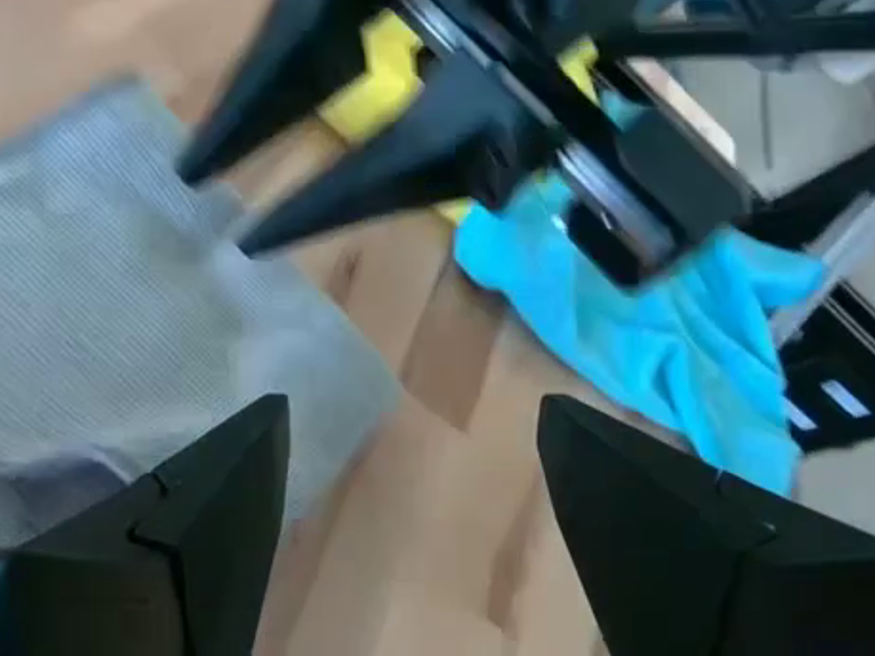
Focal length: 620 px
the cloth @ <666, 342> ahead of fingertips along the gripper's pointing direction:
21.8 centimeters
left or right from the jaws to the cloth @ <666, 342>:
right
